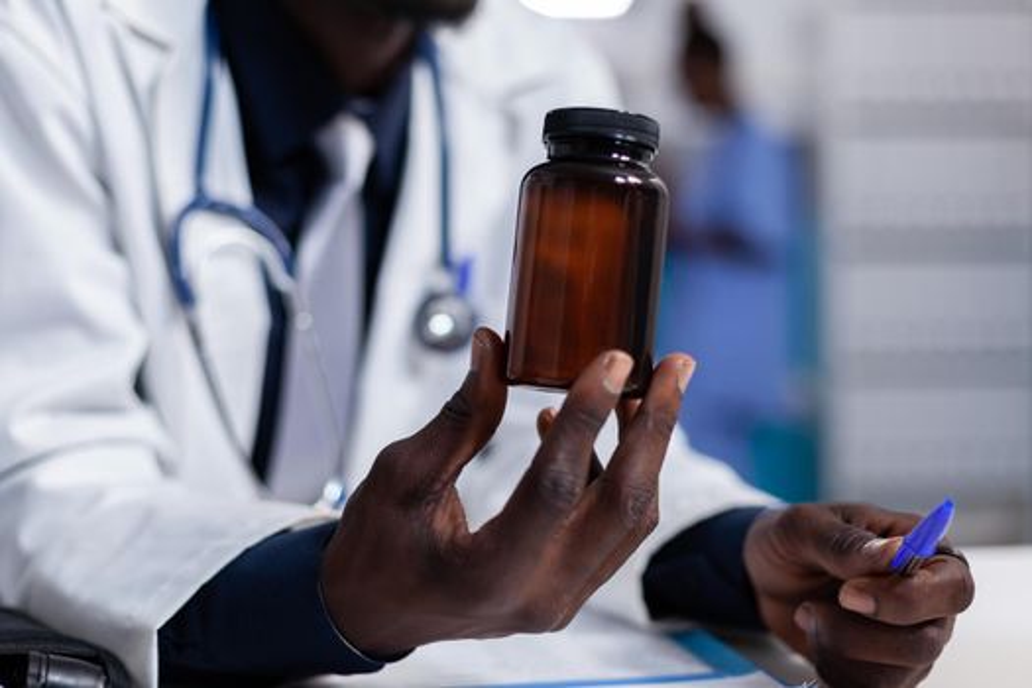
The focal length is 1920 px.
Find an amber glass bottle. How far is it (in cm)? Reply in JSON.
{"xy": [588, 250], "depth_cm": 74.0}
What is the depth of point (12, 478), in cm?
93.6
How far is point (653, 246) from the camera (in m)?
0.753
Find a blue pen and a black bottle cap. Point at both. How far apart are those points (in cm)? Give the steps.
Blue pen: pixel (922, 539), depth ≈ 82.6 cm
Black bottle cap: pixel (602, 126), depth ≈ 73.9 cm
Offset in the image plane ≈ 22.0 cm
Depth offset = 82.6 − 73.9 = 8.7 cm
Distance = √(offset in the image plane² + depth offset²) = √(22.0² + 8.7²) = 23.7 cm
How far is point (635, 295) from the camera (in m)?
0.751
